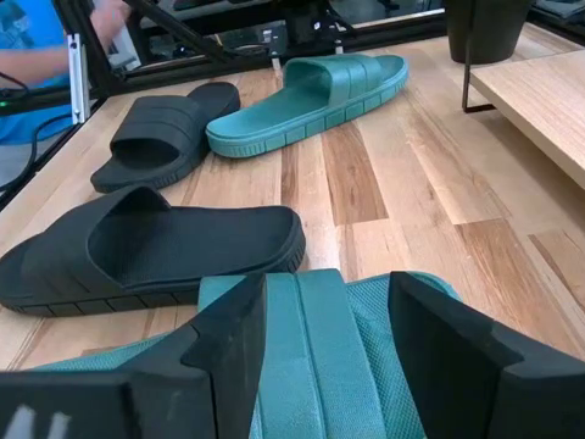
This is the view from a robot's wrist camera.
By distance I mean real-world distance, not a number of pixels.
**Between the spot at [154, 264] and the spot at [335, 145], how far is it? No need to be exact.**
224 millimeters.

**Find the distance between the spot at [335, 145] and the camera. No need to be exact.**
414 millimeters.

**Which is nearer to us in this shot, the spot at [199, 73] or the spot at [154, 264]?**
The spot at [154, 264].

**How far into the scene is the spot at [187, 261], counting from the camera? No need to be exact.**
274 millimeters.

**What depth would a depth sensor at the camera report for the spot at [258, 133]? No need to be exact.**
411 millimeters.

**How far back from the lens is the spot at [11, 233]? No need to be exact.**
387 millimeters.

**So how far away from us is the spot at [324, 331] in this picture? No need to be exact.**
187 millimeters.

